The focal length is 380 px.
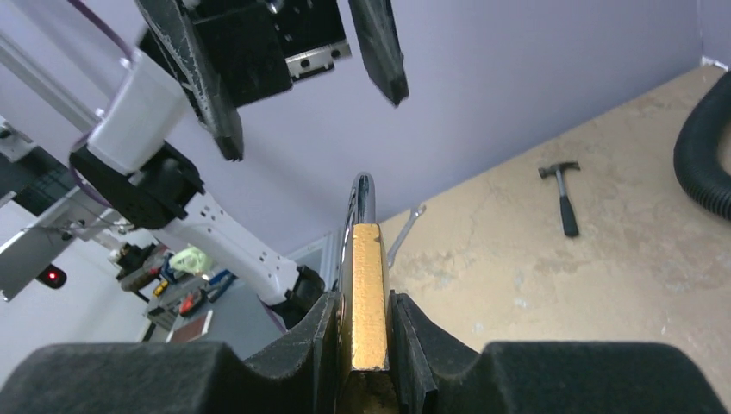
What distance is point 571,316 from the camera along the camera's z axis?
1.552 ft

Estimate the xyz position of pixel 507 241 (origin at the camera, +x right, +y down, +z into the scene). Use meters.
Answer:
(0.223, 0.049, 0.615)

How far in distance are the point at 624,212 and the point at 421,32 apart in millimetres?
435

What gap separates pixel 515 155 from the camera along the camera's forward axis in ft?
2.592

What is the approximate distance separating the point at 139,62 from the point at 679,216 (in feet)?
2.119

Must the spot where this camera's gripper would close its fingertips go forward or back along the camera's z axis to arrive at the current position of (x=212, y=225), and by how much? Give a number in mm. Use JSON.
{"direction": "forward", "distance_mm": 370}

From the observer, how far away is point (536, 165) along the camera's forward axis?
704mm

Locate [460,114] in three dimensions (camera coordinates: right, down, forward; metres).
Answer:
(0.175, -0.191, 0.738)

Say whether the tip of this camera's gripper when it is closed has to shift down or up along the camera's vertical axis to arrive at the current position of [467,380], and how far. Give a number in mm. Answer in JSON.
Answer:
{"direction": "up", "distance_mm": 19}

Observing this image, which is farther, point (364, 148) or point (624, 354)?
point (364, 148)

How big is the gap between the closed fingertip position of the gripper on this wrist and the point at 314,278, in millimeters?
491

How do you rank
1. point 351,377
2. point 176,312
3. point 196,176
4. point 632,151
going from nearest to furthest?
point 351,377
point 196,176
point 632,151
point 176,312

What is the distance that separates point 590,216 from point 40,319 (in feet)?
9.551

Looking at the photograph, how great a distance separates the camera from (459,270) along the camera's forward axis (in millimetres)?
628

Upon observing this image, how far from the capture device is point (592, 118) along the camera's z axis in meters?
0.741

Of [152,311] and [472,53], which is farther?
[152,311]

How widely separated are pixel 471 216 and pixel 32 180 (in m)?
1.191

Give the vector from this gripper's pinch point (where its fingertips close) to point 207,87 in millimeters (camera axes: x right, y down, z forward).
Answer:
(-70, -90, 16)

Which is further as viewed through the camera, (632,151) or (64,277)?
(64,277)

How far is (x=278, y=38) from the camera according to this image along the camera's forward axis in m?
0.219

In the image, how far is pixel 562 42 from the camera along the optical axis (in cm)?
65.9

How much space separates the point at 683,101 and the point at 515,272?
1.358ft

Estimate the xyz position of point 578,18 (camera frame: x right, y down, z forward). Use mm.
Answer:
(355, -331, 636)

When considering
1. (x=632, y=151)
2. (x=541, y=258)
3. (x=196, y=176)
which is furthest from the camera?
(x=632, y=151)

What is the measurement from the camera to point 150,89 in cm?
34.9

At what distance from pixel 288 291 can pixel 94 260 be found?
107.53 inches

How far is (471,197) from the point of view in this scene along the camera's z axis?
29.20 inches
